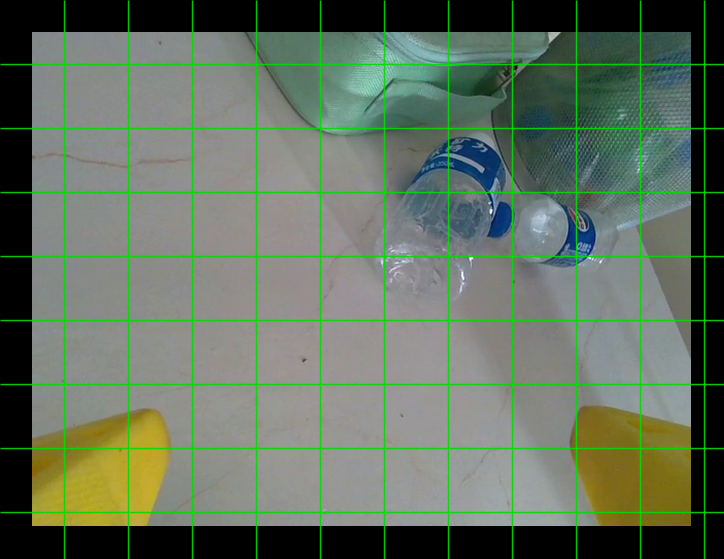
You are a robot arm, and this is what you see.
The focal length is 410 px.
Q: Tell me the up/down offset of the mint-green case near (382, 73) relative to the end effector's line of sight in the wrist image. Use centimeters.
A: 7.8 cm up
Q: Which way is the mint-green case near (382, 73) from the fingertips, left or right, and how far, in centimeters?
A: 0.9 cm to the right
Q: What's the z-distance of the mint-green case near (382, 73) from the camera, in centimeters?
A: 24.5 cm
